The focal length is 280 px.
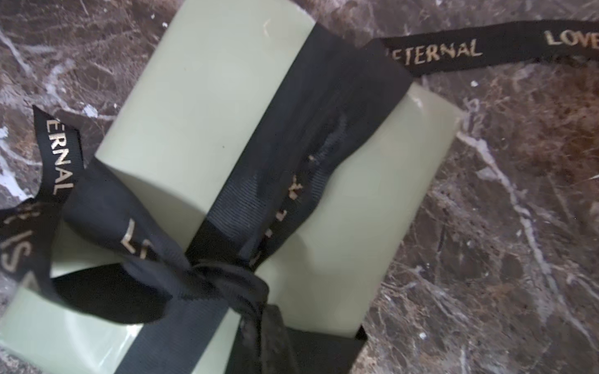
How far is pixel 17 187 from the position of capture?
5.95 inches

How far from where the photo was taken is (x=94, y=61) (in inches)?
6.05

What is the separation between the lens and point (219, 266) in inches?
3.95

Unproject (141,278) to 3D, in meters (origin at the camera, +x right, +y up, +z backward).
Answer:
(-0.062, -0.033, -0.103)

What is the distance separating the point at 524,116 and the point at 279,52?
7.01 inches

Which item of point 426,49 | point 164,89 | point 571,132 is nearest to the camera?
point 164,89

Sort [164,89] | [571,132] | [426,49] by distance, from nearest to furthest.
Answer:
[164,89] < [426,49] < [571,132]

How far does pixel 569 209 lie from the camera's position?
0.21 metres

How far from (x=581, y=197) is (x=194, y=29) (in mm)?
256

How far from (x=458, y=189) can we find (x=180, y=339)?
0.595 ft

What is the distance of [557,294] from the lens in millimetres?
212

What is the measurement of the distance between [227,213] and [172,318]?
4.3 cm

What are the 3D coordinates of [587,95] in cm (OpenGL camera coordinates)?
(18.6, 5.7, -20.7)

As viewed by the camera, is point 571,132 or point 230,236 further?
point 571,132

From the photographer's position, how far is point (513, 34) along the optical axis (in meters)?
0.20

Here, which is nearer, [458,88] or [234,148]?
[234,148]

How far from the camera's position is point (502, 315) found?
0.678 feet

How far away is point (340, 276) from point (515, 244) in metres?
0.15

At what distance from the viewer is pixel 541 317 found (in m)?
0.21

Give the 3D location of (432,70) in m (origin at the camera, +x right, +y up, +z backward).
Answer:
(0.084, 0.071, -0.189)

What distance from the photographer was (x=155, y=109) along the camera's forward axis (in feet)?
0.34

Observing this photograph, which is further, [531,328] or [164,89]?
[531,328]

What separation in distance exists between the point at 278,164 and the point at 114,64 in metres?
0.13
